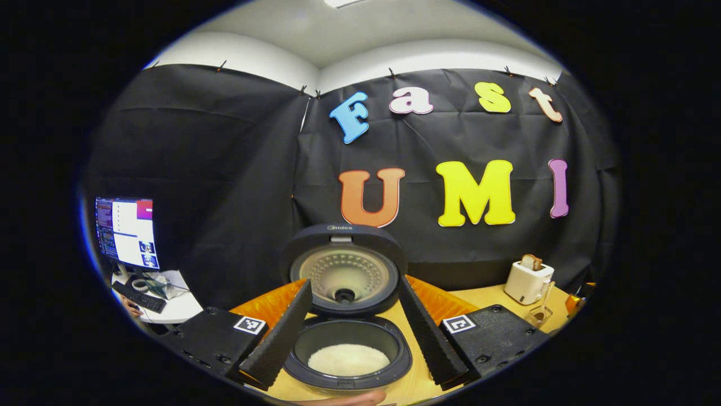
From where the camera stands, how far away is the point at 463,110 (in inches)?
23.38

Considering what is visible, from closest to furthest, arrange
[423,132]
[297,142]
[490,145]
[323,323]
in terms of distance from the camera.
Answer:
[323,323]
[490,145]
[423,132]
[297,142]

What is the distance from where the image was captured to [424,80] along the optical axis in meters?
0.676

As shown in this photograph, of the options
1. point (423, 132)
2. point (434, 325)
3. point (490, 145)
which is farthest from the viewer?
point (423, 132)

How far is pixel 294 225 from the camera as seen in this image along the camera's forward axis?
899mm

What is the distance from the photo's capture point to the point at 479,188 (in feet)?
1.886

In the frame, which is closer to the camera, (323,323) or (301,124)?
(323,323)

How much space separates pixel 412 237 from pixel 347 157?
52.2cm

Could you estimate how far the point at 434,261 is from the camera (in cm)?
63.6

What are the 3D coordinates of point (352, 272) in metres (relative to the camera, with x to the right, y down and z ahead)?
(-0.012, 0.134, 0.290)

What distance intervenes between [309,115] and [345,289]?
3.597 feet

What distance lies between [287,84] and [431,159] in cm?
109.2

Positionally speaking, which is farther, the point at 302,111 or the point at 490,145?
the point at 302,111

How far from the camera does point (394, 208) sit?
728 mm

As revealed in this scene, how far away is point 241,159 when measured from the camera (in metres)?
0.698

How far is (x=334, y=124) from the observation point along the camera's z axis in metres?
0.909

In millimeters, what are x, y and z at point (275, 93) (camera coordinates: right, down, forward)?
(-498, -744, 779)

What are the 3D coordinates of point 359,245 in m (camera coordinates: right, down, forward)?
(0.001, 0.065, 0.244)

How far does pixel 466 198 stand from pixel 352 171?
51.9 centimetres

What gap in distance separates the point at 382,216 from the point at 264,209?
56.7cm

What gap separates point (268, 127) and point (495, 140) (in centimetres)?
109.5

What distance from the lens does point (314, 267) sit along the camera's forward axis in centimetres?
28.0

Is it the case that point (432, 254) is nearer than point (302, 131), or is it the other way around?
point (432, 254)
